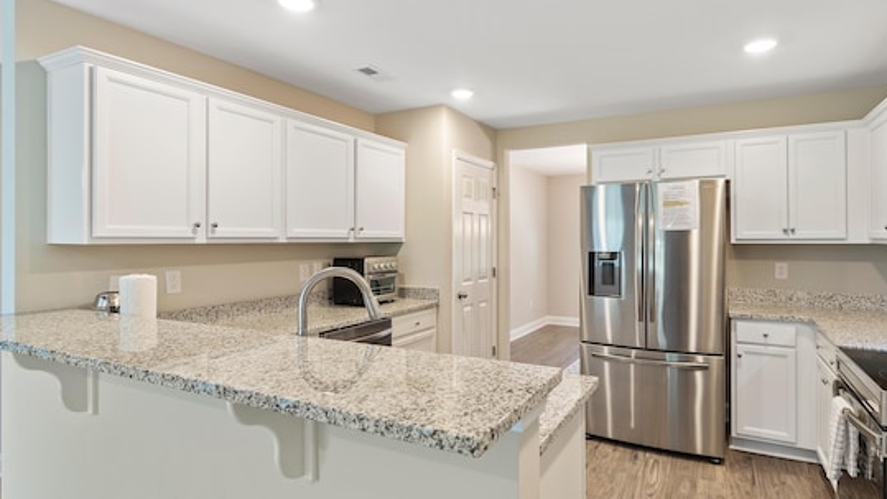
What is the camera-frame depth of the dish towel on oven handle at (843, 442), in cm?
188.1
